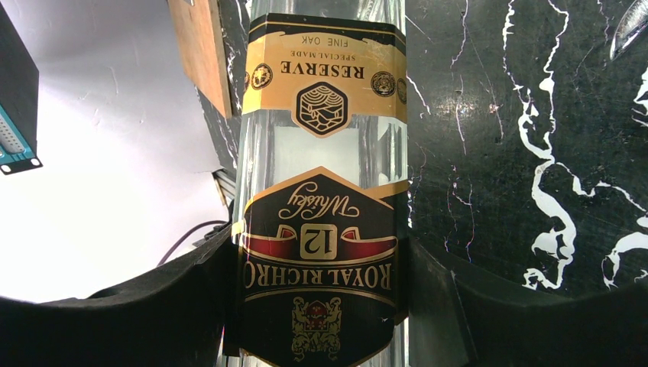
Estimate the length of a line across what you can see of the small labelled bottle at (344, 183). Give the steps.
Actual size ≈ 6.1 cm
Edges: (237, 183), (407, 183)
Apparent size = 407 - 237 = 170 px
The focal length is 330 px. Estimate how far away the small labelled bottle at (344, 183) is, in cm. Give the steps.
Depth = focal length × actual size / apparent size = 330 × 6.1 / 170 = 11.8 cm
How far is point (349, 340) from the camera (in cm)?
10.4
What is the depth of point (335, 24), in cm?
12.2
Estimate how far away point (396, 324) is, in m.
0.109
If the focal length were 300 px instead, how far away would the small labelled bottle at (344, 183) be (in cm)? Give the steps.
Depth = focal length × actual size / apparent size = 300 × 6.1 / 170 = 10.8 cm
